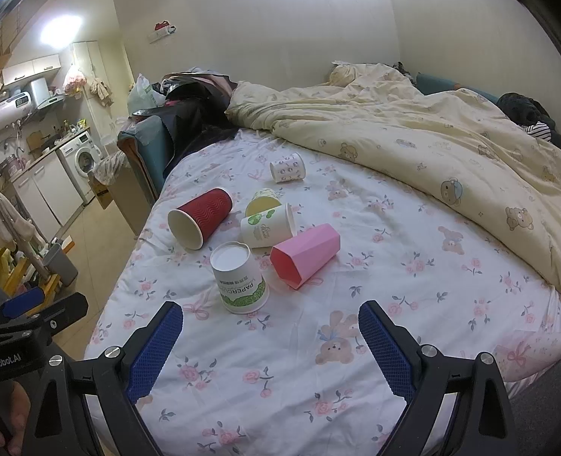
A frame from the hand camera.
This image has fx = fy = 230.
**Question:** does the spot at column 185, row 400 exceed 30 centimetres in distance from the camera
True or false?
**Answer:** False.

**Question:** So which is further, the spot at column 251, row 179 or the spot at column 438, row 335? Answer in a sentence.
**Answer:** It would be the spot at column 251, row 179.

**Question:** If I drew a straight line from the spot at column 307, row 221 to the spot at column 251, row 179, how long would it be, in centimeters? Tell me briefly.
**Answer:** ~22.8 centimetres

**Question:** How far is the spot at column 98, row 265 to the spot at column 438, row 335, in centimeters? Answer in a sentence.
**Answer:** It's about 166.2 centimetres.

**Question:** What's the distance to the spot at column 98, row 265 from the camera position, in centimeters? Tell me briefly.
**Answer:** Estimated at 115.0 centimetres.

